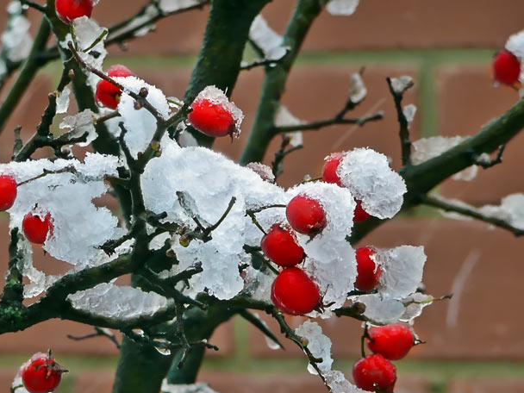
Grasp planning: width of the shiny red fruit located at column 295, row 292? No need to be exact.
1cm
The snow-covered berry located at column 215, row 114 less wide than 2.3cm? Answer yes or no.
yes
